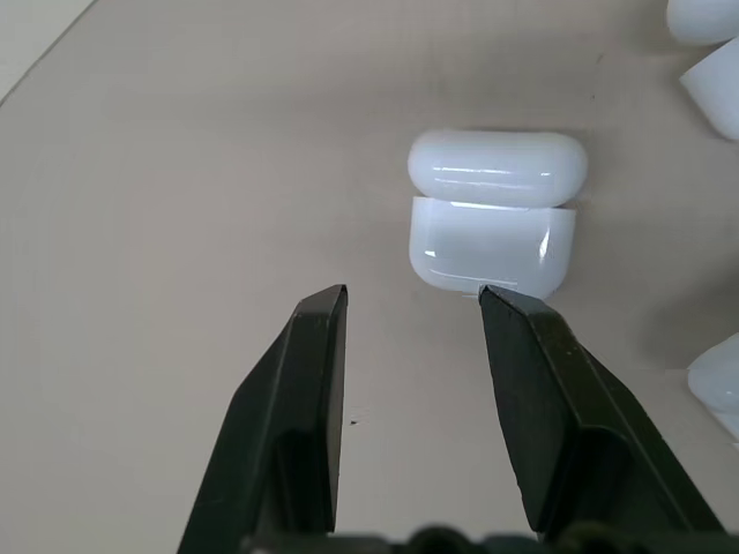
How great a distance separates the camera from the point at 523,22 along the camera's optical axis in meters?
0.128

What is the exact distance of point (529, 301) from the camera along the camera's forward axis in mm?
87

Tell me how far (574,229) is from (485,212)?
0.026m

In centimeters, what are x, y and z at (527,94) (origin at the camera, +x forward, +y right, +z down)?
(12.8, 4.5, -5.3)

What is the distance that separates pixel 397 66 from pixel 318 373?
110mm

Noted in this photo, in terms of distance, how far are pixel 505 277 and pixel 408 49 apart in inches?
3.02

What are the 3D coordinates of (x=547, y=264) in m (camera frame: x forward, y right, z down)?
(0.120, 0.047, -0.004)

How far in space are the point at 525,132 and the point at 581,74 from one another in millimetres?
21

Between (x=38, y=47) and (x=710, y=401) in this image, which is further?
(x=38, y=47)

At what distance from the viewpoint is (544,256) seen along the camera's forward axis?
0.393 ft

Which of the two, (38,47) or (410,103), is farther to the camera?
(38,47)

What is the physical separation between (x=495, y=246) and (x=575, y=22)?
0.066 meters

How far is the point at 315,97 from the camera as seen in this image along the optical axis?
0.151 meters

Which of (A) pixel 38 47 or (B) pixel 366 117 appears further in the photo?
(A) pixel 38 47

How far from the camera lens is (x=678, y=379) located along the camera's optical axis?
119 mm

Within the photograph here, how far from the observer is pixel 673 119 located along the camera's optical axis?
118mm

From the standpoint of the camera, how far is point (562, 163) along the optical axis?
0.365ft

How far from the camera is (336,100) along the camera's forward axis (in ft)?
0.488

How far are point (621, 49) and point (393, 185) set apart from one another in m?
0.072

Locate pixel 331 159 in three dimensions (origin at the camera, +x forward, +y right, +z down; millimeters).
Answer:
(151, -12, -40)

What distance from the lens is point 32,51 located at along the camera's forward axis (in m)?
0.201
